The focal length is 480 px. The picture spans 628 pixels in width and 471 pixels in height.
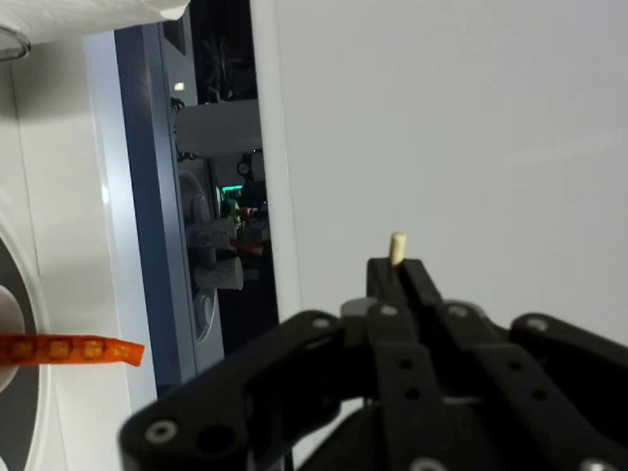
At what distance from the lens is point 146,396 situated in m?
0.743

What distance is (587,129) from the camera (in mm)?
693

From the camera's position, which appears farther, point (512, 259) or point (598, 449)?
point (512, 259)

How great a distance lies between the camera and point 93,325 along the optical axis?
0.674 m

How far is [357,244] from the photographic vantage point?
0.737 meters

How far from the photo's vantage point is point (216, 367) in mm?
101

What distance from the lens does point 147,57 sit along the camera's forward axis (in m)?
0.898

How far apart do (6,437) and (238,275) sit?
89.2 cm

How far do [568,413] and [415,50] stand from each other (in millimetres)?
705

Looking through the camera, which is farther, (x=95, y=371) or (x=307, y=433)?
(x=95, y=371)

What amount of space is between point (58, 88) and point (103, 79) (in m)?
0.062

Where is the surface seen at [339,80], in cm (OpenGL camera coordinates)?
(3.8, 23.4, -72.4)

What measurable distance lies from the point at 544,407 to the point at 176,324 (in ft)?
3.087

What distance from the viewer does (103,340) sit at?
43.8cm

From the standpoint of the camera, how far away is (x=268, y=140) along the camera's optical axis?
2.421 ft

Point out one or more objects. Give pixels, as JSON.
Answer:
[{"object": "pale thin stick", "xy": [397, 248]}]

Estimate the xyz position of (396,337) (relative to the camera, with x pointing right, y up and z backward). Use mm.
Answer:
(19, -24, -113)
